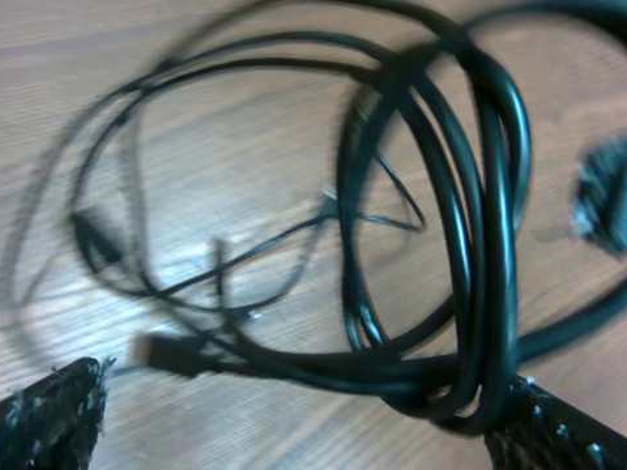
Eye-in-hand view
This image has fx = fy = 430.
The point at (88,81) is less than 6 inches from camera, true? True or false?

False.

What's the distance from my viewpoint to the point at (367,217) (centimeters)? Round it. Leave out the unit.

40

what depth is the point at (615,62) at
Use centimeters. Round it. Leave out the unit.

61

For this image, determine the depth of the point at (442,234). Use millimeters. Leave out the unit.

426

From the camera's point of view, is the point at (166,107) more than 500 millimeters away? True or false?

False.

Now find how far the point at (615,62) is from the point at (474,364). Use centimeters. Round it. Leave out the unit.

71

